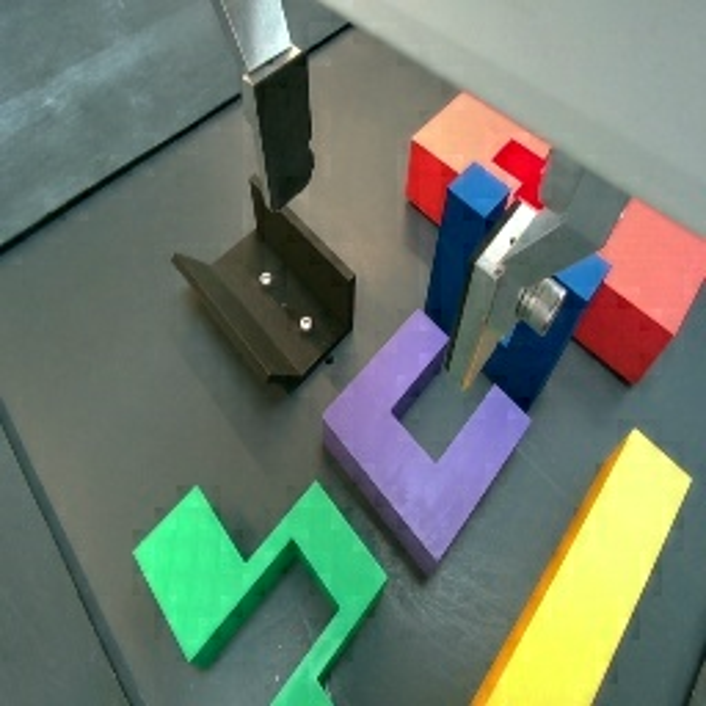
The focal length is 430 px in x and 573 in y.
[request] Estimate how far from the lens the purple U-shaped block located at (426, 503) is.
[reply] 26.2 cm
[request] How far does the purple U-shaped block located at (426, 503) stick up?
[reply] 3.0 cm
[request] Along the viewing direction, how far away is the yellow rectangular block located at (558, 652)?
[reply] 22.1 cm
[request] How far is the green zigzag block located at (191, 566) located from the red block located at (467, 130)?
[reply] 34.0 cm
